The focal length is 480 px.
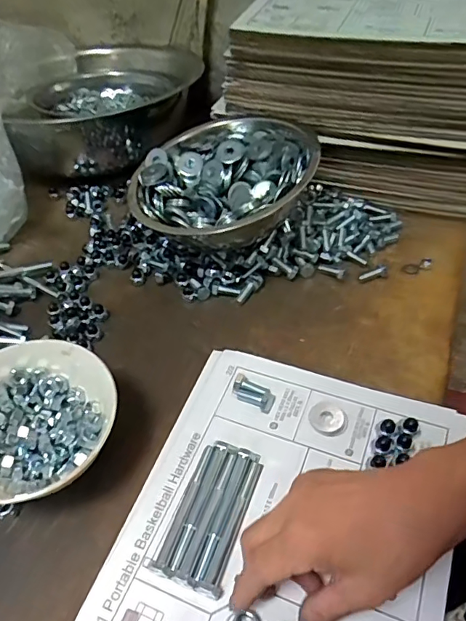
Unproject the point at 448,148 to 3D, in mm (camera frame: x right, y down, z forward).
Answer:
(242, -179, 582)

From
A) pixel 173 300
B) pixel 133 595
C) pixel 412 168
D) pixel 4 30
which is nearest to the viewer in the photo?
pixel 133 595

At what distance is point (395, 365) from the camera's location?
476 mm

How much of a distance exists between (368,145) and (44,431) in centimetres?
48.4

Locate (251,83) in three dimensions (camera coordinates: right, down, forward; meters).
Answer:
(0.020, -0.266, 0.605)

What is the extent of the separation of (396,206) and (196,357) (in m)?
0.345

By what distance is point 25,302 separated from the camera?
1.829ft

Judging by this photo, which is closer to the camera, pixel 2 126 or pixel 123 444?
pixel 123 444

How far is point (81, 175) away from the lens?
2.292 ft

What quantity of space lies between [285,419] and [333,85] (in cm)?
39.0

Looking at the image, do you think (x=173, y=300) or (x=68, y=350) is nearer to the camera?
(x=68, y=350)

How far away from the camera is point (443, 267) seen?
1.888ft

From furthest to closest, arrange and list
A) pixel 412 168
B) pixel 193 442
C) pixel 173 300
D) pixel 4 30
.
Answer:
pixel 4 30, pixel 412 168, pixel 173 300, pixel 193 442

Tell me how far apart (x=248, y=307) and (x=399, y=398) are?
7.32 inches

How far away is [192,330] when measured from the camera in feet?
1.686

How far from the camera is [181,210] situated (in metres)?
0.537

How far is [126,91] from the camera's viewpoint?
84.9 centimetres

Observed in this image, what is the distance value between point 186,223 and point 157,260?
8.8cm

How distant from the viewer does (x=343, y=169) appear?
63.7 centimetres

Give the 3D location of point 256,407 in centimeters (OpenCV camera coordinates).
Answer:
(2.0, 8.9, 42.6)

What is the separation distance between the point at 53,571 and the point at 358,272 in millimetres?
437

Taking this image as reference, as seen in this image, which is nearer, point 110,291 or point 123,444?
point 123,444

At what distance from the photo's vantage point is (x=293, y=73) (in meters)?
0.586
